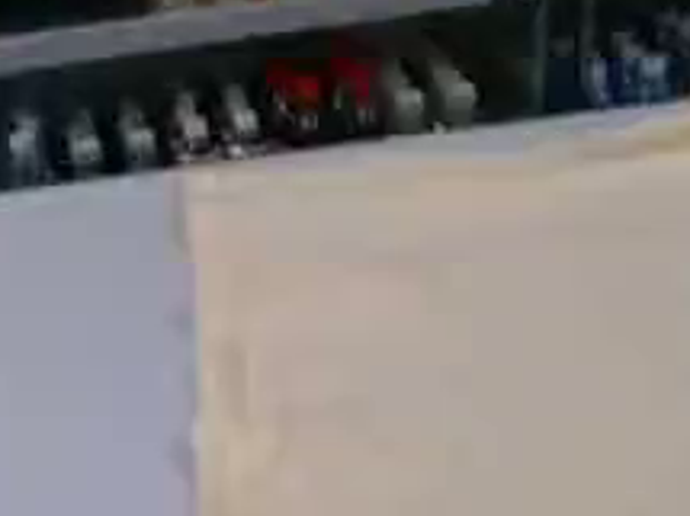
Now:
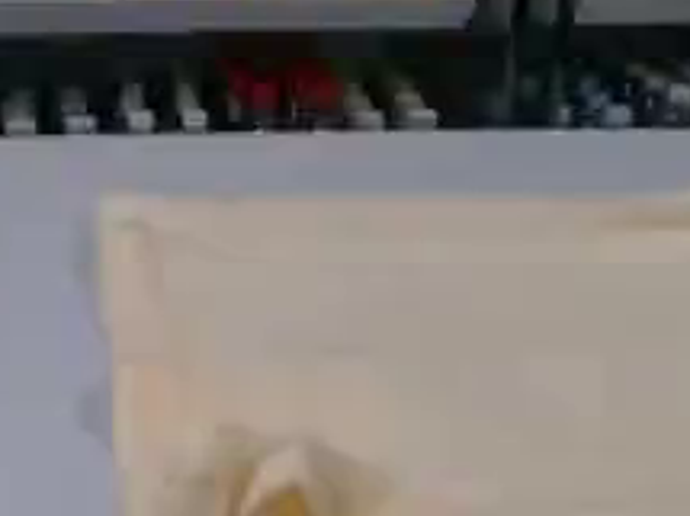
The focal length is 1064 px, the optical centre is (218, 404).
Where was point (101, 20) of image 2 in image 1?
[150, 38]
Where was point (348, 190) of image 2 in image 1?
[376, 196]
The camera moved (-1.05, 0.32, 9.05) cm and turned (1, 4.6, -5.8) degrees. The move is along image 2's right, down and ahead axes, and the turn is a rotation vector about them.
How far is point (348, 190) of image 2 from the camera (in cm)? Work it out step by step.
In image 1: (376, 196)
Lens distortion: small
Without the rotation = (376, 196) rotated by (-1, -4.6, 5.8) degrees = (308, 230)
Disparity in x = 308 - 348 = -40 px
Pixels from centre = 308 - 218 = 90 px
Depth = (focal length * move right - pixels from centre * move ahead) / disparity = (1064 * (-1.05) - 90 * 9.05) / (-40) = (-1117.2 - 814.5) / (-40) = -1931.7 / (-40) = 48.3 cm
